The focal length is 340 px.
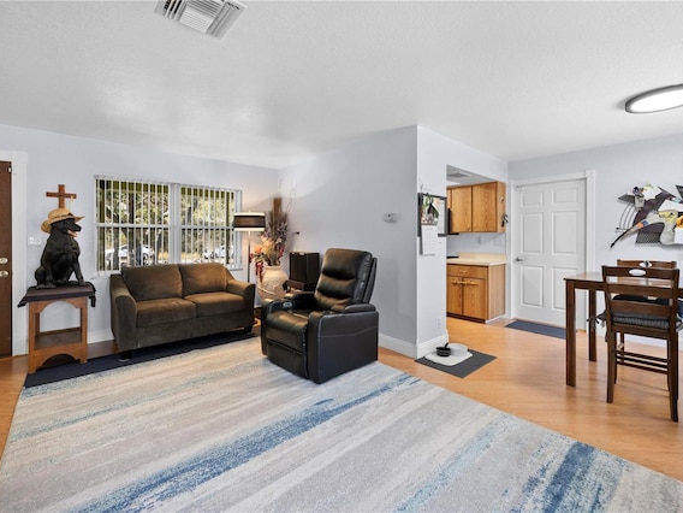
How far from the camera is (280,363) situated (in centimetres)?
318

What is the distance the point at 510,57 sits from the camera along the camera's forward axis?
2.22 m

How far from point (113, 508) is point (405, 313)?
9.26 ft

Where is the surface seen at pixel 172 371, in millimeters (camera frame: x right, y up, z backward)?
(-1584, -1076, -3115)

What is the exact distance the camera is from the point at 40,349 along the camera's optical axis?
310cm

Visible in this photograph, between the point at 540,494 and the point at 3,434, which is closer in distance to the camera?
the point at 540,494

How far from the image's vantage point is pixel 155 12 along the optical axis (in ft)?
5.81

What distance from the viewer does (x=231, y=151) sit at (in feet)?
14.8

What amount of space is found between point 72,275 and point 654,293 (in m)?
5.54

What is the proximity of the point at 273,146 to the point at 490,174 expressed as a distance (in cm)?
299

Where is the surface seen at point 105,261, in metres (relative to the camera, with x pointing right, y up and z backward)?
(-2.95, -0.07, -4.13)

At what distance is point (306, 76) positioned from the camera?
8.09 feet

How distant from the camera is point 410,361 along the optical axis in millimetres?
3467

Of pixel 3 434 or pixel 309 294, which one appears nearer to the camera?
pixel 3 434

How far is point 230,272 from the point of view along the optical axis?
5.04 m

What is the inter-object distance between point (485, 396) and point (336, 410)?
1214 mm

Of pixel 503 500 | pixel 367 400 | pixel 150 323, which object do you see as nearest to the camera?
pixel 503 500

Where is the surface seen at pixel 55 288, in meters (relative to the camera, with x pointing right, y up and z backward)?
(-2.82, -0.32, -3.27)

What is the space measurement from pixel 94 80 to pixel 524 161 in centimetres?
522

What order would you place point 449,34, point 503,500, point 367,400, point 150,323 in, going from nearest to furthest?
point 503,500 < point 449,34 < point 367,400 < point 150,323

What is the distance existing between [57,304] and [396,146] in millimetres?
4174

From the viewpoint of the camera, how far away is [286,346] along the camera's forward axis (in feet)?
10.1
